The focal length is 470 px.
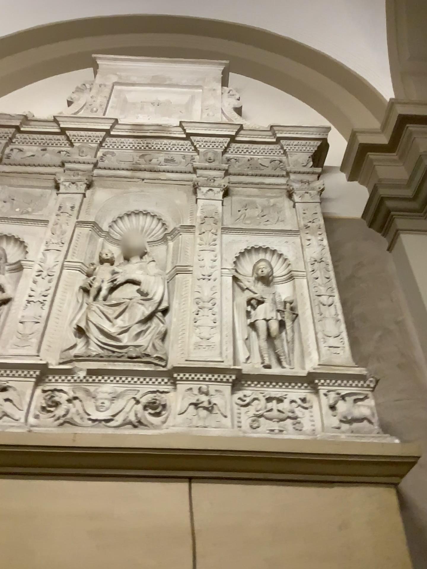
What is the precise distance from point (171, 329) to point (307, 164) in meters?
1.54

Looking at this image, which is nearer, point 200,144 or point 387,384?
point 387,384

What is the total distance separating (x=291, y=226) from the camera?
264cm

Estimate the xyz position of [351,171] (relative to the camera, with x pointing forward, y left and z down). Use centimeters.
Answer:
(313, -90, -74)

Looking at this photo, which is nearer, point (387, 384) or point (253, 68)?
point (387, 384)

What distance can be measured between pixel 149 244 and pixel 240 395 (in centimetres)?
104

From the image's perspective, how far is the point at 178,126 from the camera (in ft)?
10.2

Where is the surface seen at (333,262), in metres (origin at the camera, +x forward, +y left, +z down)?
(2.72, -0.68, -0.12)

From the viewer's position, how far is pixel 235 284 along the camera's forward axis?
2377mm

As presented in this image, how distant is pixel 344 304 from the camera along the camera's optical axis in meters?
2.52

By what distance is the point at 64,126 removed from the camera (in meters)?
3.02

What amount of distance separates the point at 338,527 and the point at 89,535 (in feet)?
2.69

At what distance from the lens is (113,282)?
7.62 feet

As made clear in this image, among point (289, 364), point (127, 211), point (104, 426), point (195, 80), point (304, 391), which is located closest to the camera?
point (104, 426)

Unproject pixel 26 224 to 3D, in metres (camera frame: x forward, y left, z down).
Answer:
(2.58, 1.02, -0.32)

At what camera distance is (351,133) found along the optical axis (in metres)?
3.06

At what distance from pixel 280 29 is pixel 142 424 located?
3.31 meters

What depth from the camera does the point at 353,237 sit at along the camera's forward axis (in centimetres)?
286

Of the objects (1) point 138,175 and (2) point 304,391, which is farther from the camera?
(1) point 138,175

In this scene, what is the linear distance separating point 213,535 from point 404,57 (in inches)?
131

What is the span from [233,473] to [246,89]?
318 cm

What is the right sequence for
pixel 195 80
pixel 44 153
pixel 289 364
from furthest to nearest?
pixel 195 80
pixel 44 153
pixel 289 364

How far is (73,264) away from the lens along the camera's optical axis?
2391 millimetres
